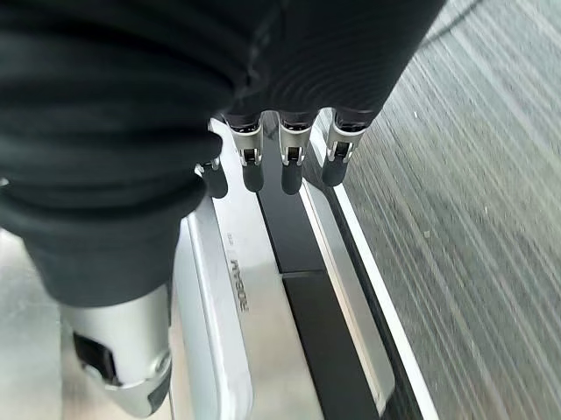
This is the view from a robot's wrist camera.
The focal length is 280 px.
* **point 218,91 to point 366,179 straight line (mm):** 612
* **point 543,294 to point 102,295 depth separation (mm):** 369
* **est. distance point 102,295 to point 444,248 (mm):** 586
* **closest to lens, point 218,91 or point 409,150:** point 218,91
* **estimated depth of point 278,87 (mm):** 76
